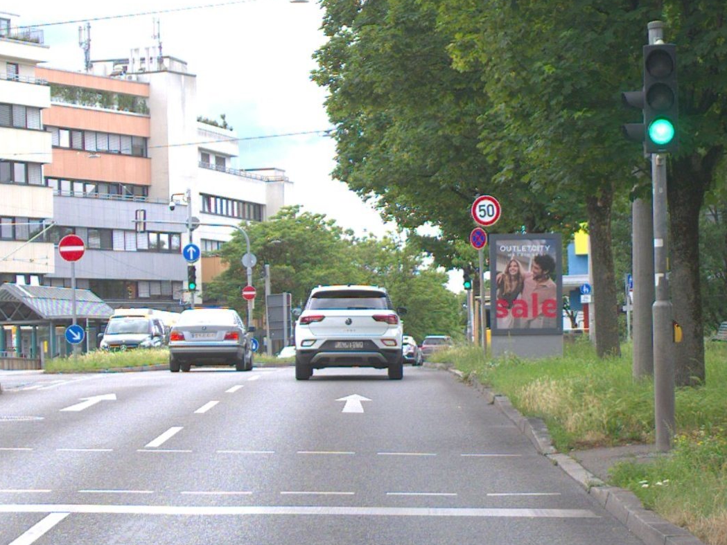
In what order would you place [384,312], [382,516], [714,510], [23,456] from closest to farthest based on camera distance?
1. [714,510]
2. [382,516]
3. [23,456]
4. [384,312]

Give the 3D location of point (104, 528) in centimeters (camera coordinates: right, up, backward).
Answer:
(-155, -152, -1414)

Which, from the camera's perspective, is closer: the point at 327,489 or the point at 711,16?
the point at 327,489

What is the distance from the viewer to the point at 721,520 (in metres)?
13.2

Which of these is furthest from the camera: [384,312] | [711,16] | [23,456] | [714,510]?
[384,312]

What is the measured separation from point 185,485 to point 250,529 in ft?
9.68

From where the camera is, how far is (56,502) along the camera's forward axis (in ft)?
51.5

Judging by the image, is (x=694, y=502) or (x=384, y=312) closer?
(x=694, y=502)

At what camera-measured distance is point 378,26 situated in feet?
110

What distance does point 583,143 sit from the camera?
23565 millimetres

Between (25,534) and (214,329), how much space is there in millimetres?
36118

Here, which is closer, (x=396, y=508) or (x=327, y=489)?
(x=396, y=508)

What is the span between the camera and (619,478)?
17.2 metres

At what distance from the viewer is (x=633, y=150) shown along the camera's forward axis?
909 inches

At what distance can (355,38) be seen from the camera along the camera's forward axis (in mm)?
36363

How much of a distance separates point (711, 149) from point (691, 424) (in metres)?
5.02

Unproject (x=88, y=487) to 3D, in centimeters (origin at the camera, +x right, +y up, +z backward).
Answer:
(-196, -153, -1690)

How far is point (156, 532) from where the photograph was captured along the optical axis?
13.8m

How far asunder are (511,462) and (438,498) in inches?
150

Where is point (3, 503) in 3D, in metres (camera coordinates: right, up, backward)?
(-2.39, -1.52, -15.69)

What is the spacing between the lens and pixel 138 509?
49.9ft

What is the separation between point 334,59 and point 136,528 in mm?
22705

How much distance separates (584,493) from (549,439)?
19.1ft
